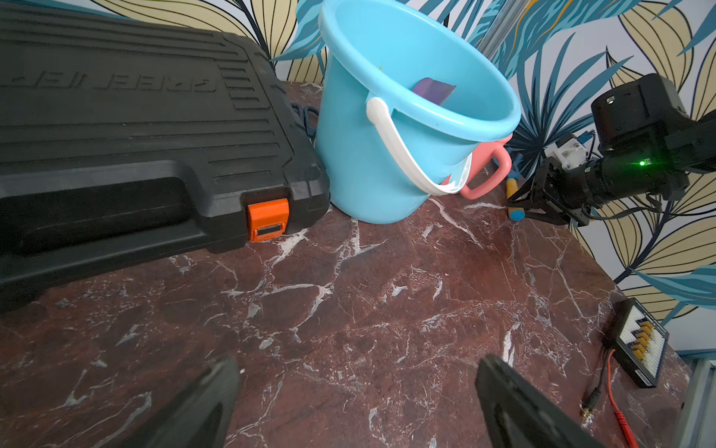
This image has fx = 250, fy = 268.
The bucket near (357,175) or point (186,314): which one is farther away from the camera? the bucket near (357,175)
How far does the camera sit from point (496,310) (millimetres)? Around 346 millimetres.
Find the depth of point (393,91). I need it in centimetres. Roughly 18.1 centimetres from the viewpoint.
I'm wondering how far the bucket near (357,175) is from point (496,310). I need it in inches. Straight line: 10.3 inches.
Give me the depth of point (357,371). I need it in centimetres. I'd say 24.6 centimetres.
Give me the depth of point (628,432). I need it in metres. About 0.310 metres from the camera.
